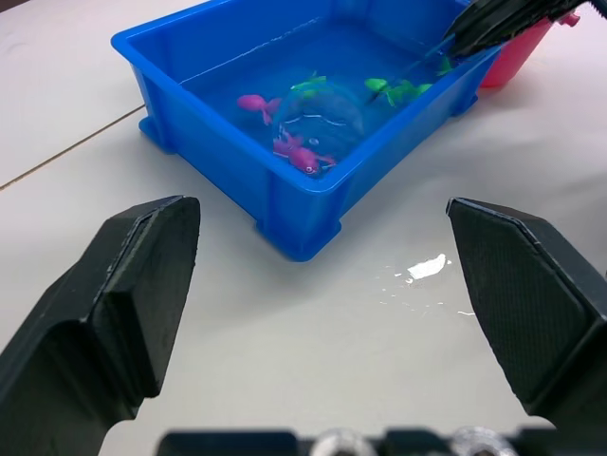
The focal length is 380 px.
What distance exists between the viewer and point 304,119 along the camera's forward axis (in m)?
0.304

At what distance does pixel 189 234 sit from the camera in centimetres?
9.1

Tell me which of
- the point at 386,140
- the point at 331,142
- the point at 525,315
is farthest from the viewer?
the point at 331,142

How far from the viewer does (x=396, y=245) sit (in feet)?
0.915

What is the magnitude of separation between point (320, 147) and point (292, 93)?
0.058 meters

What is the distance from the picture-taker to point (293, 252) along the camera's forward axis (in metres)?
0.251

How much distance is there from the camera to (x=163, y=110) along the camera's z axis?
25.6 centimetres

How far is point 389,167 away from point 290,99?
98 millimetres

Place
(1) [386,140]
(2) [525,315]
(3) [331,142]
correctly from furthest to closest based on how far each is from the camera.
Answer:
(3) [331,142] → (1) [386,140] → (2) [525,315]

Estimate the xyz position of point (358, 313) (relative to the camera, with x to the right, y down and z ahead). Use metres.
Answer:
(0.038, 0.057, 0.248)

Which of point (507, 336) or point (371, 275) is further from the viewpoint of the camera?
point (371, 275)

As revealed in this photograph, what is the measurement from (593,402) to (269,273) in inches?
8.26

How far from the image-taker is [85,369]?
5.8 centimetres

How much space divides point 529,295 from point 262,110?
26.5 centimetres

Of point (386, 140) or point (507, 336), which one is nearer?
point (507, 336)

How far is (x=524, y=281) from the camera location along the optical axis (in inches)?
2.71

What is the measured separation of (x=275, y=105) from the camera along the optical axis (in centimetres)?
30.4

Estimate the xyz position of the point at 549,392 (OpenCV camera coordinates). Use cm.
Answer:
(4.3, 2.9, 6.4)

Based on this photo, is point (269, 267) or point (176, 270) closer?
point (176, 270)

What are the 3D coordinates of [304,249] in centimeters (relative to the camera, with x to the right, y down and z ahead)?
(0.2, 1.5, 24.7)

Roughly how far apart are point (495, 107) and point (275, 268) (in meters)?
0.296

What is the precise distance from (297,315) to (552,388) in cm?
18.8

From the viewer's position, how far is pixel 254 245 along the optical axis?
0.265 meters
